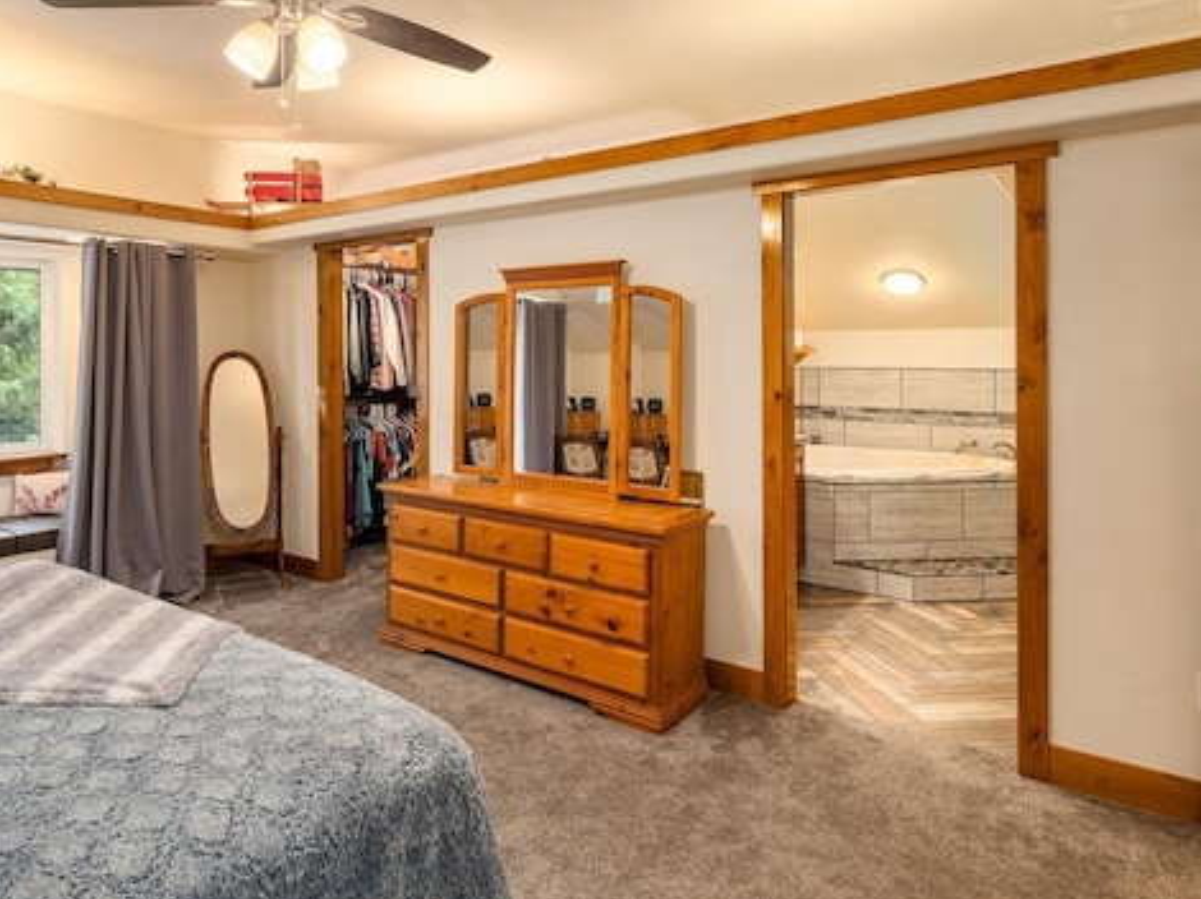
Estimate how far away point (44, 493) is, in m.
4.30
